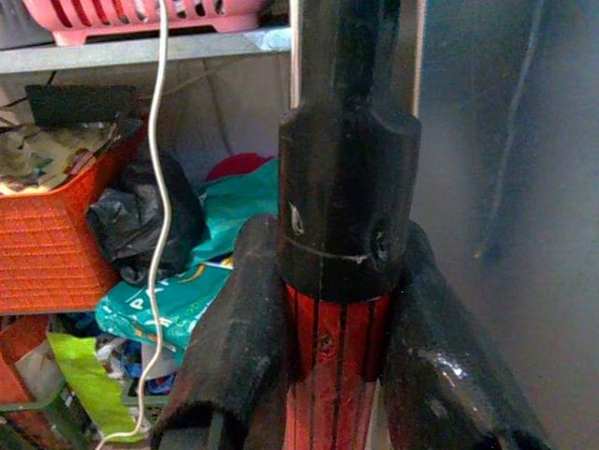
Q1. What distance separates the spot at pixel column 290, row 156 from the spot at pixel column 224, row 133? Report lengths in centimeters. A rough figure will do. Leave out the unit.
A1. 83

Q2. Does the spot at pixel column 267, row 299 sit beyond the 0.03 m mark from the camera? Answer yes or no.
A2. Yes

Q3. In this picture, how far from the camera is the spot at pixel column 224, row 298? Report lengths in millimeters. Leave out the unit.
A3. 63

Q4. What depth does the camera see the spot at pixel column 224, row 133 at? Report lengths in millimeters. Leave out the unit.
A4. 851

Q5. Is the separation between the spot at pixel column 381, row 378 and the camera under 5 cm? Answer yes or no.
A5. No

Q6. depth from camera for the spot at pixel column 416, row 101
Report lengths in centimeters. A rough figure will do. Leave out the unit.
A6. 20

